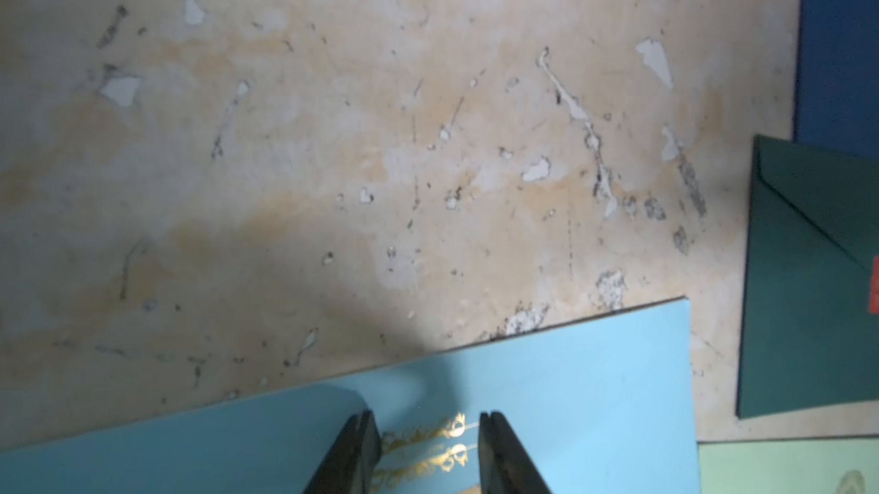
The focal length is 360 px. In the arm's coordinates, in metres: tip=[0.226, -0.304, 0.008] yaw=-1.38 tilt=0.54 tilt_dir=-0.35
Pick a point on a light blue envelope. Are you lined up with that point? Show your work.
Light blue envelope: pixel (202, 475)
Going straight down, the gripper lands at: (432, 428)
Offset right in the image: about -0.054 m
Offset up in the image: about -0.001 m
Image right, in the arm's axes = (cos(yaw), sin(yaw)) = (cos(-1.38), sin(-1.38)) = (0.190, -0.982)
Image up, in the arm's axes = (-sin(yaw), cos(yaw)) = (0.982, 0.190)
Move = offset right * image right + offset up * image up = -0.054 * (0.190, -0.982) + (-0.001) * (0.982, 0.190) = (-0.011, 0.053) m
Target = tip + move = (0.226, -0.304) + (-0.011, 0.053) = (0.215, -0.251) m
Distance to move = sqrt((-0.011)^2 + 0.053^2) = 0.054 m
Lined up (within 0.02 m)? 0.054 >= 0.02, so no
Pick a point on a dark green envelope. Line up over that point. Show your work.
Dark green envelope: pixel (841, 210)
Going straight down, the gripper lands at: (432, 428)
Offset right in the image: about 0.172 m
Offset up in the image: about 0.055 m
Image right, in the arm's axes = (cos(yaw), sin(yaw)) = (cos(-1.38), sin(-1.38)) = (0.190, -0.982)
Image up, in the arm's axes = (-sin(yaw), cos(yaw)) = (0.982, 0.190)
Move = offset right * image right + offset up * image up = 0.172 * (0.190, -0.982) + 0.055 * (0.982, 0.190) = (0.087, -0.158) m
Target = tip + move = (0.226, -0.304) + (0.087, -0.158) = (0.313, -0.462) m
Distance to move = sqrt(0.087^2 + (-0.158)^2) = 0.180 m
Lined up already (within 0.02 m)? 0.180 >= 0.02, so no
